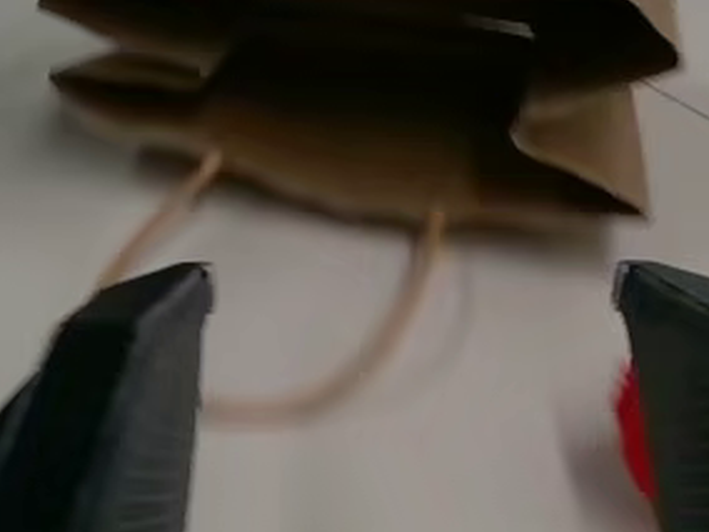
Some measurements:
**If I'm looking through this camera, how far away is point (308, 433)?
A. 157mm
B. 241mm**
B. 241mm

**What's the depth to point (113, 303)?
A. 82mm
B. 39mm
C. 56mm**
A. 82mm

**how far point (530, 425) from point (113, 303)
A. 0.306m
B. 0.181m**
B. 0.181m

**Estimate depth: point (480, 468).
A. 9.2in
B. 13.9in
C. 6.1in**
A. 9.2in

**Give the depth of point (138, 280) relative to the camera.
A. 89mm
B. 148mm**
A. 89mm

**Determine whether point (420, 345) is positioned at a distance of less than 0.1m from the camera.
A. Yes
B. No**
B. No

